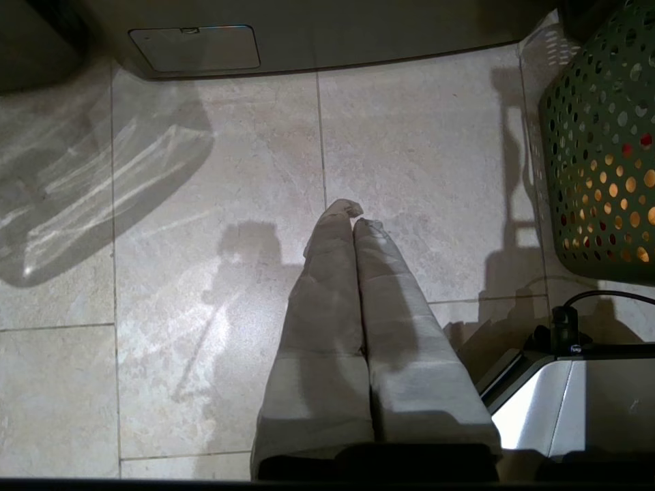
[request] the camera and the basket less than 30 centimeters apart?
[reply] no
